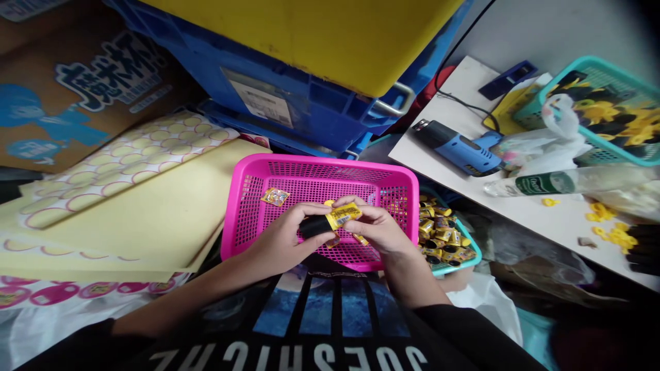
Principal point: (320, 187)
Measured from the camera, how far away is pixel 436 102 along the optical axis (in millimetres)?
495

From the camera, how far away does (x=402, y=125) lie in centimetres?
67.2

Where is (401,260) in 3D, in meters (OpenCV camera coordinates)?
(0.116, 0.139, 0.231)

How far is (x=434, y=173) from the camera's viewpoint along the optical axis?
0.441 meters

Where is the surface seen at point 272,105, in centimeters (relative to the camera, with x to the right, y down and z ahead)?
(-8.7, -19.8, 29.5)

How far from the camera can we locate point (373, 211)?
22.3 cm

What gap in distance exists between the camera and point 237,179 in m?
0.271

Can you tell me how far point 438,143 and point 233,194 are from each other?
1.645 ft

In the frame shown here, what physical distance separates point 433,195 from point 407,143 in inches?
12.19

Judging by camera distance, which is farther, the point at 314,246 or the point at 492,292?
the point at 492,292

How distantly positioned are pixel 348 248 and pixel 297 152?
325 millimetres

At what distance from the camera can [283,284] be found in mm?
171

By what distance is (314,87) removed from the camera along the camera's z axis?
7.45 inches

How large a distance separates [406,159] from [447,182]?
0.148 metres

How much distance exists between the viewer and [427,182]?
608 millimetres

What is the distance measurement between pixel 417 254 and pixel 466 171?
0.374 meters

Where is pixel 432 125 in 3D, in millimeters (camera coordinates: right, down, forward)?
(278, -202, 400)

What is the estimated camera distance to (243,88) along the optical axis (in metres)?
0.277

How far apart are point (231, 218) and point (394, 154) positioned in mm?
426
